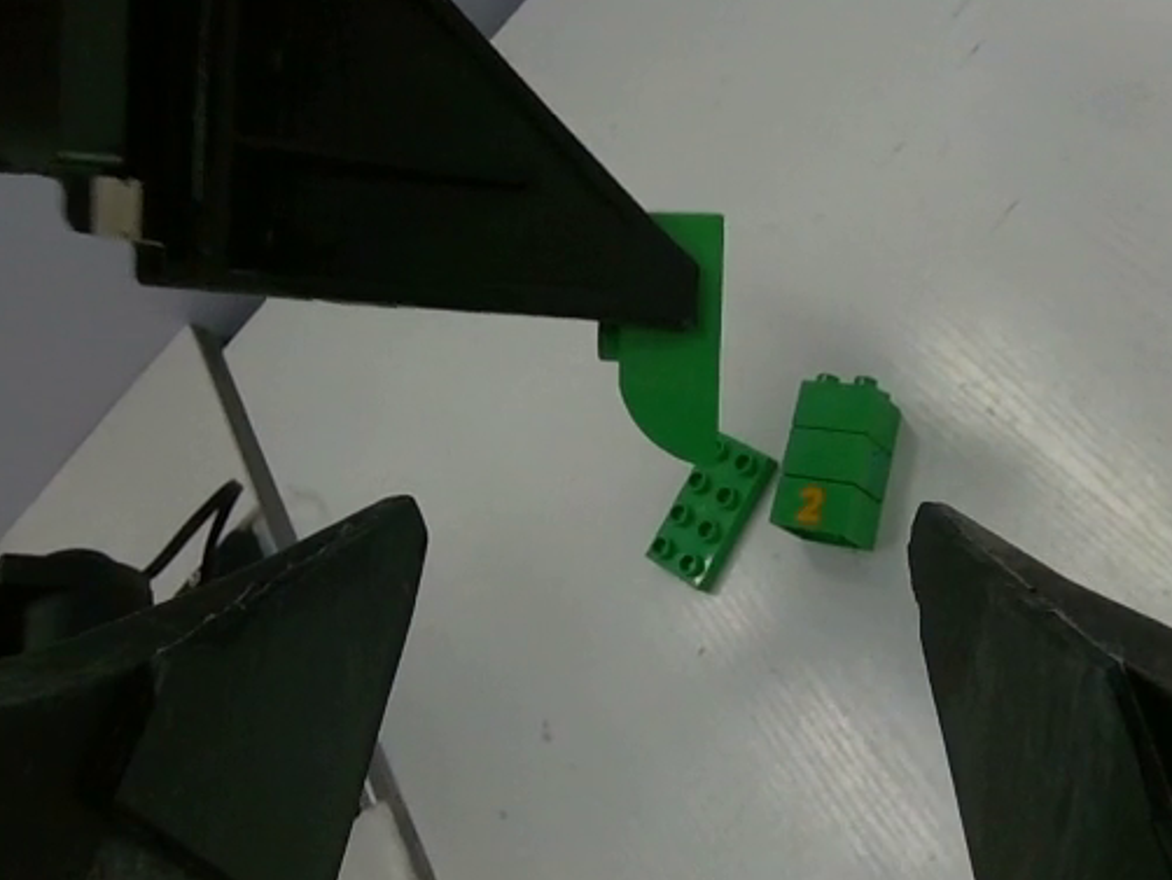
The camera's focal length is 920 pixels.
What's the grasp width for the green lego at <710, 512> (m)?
0.032 metres
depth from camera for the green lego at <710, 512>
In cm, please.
38.8 centimetres
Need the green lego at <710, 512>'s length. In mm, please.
62 millimetres
